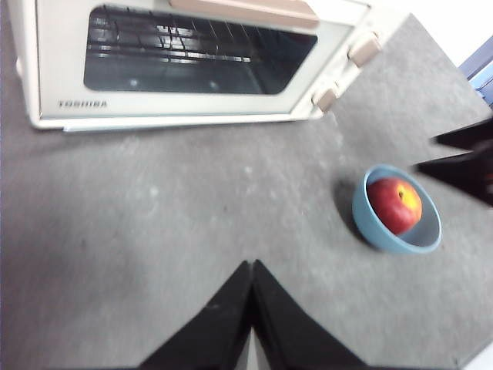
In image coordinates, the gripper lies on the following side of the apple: left.
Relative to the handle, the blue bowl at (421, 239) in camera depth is farther.
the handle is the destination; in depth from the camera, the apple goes closer
